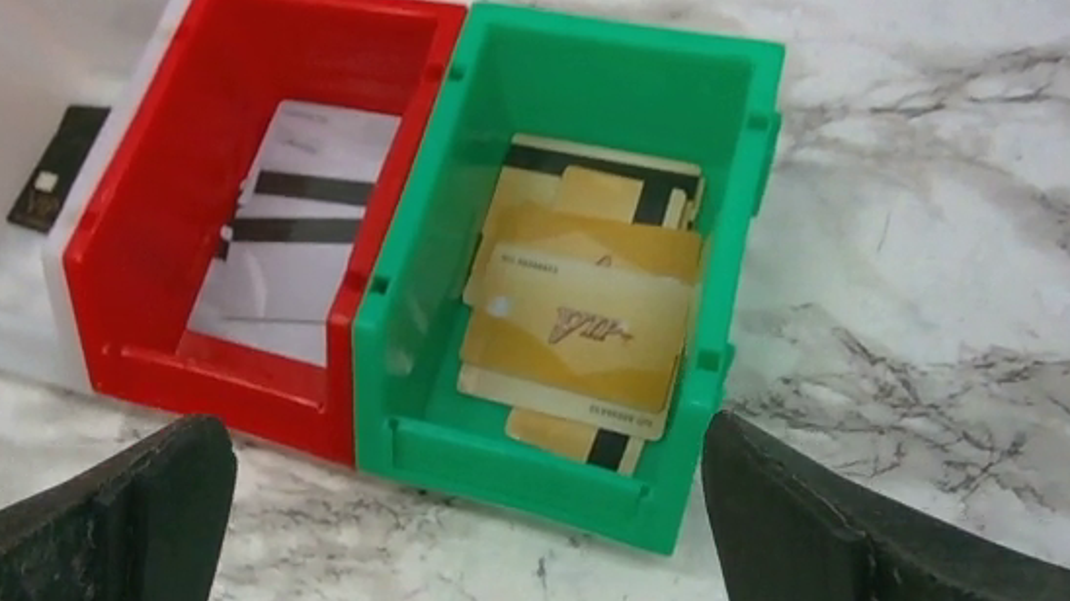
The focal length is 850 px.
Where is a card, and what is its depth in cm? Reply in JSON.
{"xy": [576, 320], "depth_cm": 34.7}
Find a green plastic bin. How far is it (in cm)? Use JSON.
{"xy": [651, 90], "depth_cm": 33.3}
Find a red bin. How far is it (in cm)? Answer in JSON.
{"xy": [278, 41], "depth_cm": 37.2}
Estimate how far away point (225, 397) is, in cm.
32.8
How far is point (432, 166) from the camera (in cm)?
30.3
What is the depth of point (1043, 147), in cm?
35.5
